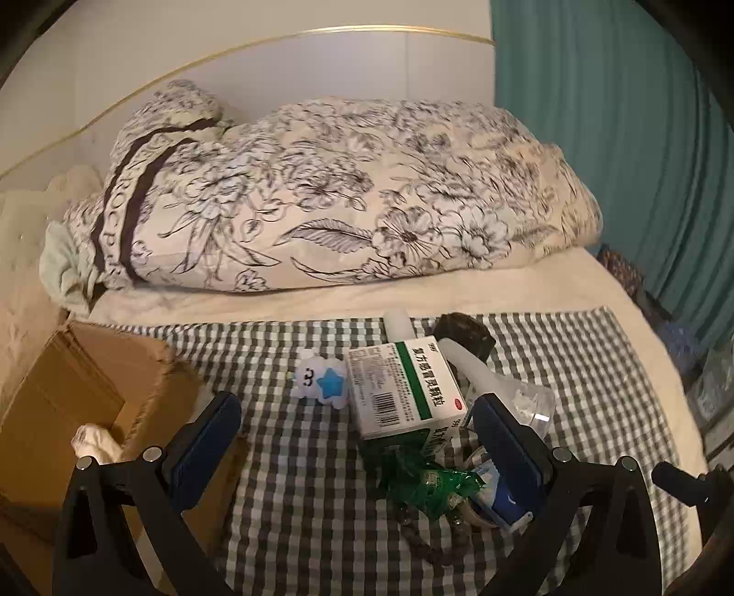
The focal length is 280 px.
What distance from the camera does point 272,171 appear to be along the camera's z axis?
38.3cm

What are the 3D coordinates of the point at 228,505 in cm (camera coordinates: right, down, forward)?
(-11.7, 17.6, 19.8)

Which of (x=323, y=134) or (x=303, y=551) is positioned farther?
(x=323, y=134)

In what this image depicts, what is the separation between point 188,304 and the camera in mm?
437

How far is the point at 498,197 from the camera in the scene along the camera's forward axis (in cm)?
39.9

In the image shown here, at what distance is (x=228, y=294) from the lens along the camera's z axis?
1.455ft

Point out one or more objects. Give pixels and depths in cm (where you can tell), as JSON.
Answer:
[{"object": "green-and-white medicine box", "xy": [404, 390], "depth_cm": 19.5}, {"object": "folded floral quilt", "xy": [330, 193], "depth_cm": 37.8}, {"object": "blue star", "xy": [324, 382], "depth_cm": 26.7}, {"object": "open cardboard box", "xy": [69, 394]}, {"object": "green wrapper", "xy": [427, 486], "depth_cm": 18.3}, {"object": "teal curtain", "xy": [620, 138]}]

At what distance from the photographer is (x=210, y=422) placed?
3.36 inches

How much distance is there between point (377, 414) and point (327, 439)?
0.338 feet

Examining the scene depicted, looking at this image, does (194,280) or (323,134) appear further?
(323,134)

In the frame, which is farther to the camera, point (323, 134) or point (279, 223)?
point (323, 134)

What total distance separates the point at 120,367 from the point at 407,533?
310 mm

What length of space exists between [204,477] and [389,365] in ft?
0.52

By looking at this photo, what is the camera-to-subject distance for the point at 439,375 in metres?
0.20

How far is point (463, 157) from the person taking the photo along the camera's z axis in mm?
443

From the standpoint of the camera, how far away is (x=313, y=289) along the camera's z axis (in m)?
0.43

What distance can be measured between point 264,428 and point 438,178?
0.44 metres

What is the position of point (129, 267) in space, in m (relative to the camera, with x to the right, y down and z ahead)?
(-0.388, -0.082, 0.366)
